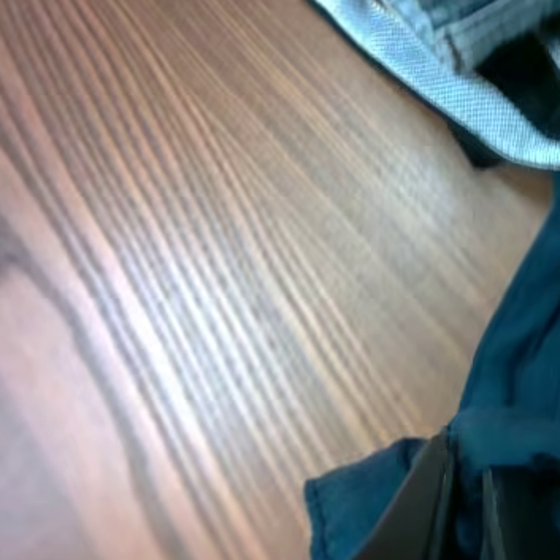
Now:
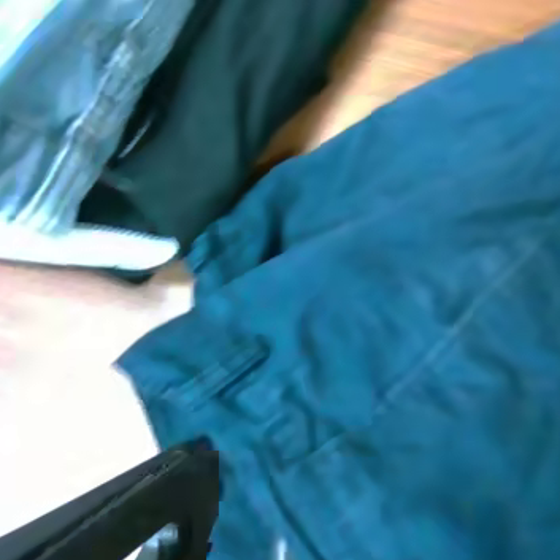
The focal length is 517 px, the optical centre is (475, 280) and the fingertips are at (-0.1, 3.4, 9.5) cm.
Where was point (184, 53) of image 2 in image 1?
out of view
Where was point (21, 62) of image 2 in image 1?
out of view
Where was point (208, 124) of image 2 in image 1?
out of view
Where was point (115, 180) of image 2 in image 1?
[553, 42]
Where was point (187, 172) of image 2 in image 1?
out of view
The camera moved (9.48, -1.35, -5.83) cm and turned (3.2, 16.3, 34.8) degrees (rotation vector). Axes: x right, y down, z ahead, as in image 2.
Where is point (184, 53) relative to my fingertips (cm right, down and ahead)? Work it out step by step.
In image 1: out of view, so can't triangulate
Depth ≈ 24.5 cm
Right of the camera ≈ -14.0 cm
Down from the camera ≈ -10.9 cm
Offset = (right, down, depth) − fingertips = (-14.0, -10.9, 24.5) − (-0.1, 3.4, 9.5) = (-13.9, -14.3, 15.0) cm
Would the fingertips close on that exact spot? no
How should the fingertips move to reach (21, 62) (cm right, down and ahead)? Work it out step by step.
In image 1: out of view, so can't triangulate
Depth ≈ 19.3 cm
Right of the camera ≈ -17.2 cm
Down from the camera ≈ -8.3 cm
Offset = (right, down, depth) − fingertips = (-17.2, -8.3, 19.3) − (-0.1, 3.4, 9.5) = (-17.1, -11.7, 9.8) cm
Would the fingertips close on that exact spot? no
